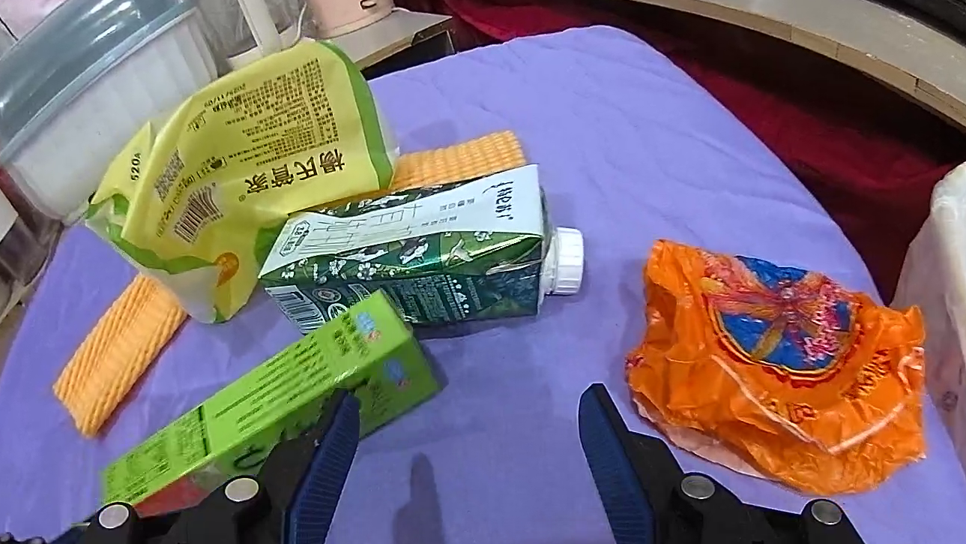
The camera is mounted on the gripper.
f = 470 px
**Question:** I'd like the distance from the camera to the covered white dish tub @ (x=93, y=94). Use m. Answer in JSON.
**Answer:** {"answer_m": 0.446}

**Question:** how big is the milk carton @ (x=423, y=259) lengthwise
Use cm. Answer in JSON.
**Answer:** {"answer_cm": 13.2}

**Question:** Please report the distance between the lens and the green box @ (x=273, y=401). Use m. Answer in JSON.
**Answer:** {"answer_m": 0.144}

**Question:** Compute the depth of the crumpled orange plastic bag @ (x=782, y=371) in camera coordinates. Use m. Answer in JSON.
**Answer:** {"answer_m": 0.130}

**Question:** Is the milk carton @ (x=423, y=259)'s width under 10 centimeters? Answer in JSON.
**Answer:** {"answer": true}

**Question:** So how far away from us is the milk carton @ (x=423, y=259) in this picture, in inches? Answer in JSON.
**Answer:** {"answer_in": 6.6}

